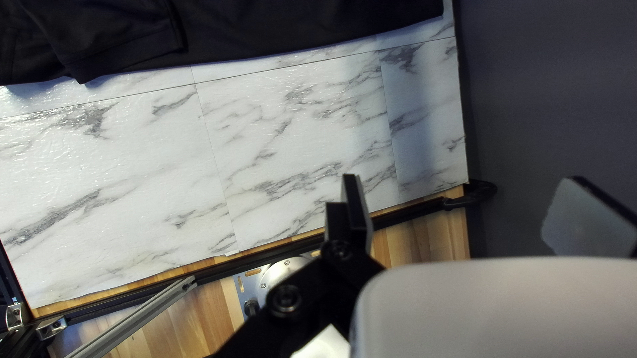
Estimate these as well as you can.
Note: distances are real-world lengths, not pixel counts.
<question>Tell me the distance between point (422, 51) and point (585, 39). Reply in plain English.</question>
<answer>~0.226 m</answer>
<question>Tell me the distance between point (196, 99) and point (47, 270). Reply in plain English.</question>
<answer>~0.329 m</answer>
<question>Tell me the distance between point (438, 58) and point (598, 29). Reply in plain English.</question>
<answer>~0.223 m</answer>
<question>Point (598, 29) nearer to the lens than point (422, 51)? Yes or no?</question>
<answer>yes</answer>
<question>Please tell me the depth of point (438, 58) as seen from the camera. Reply in plain English.</question>
<answer>I'd say 0.624 m.</answer>
<question>What's the camera depth reading for point (47, 270)? Reply in plain English.</question>
<answer>0.506 m, roughly.</answer>
<question>Need depth of point (585, 39) from the camera. Reply in plain English.</question>
<answer>I'd say 0.475 m.</answer>
<question>Work out how far point (576, 102) is from the camera's viewpoint. Reply in plain English.</question>
<answer>Roughly 0.508 m.</answer>
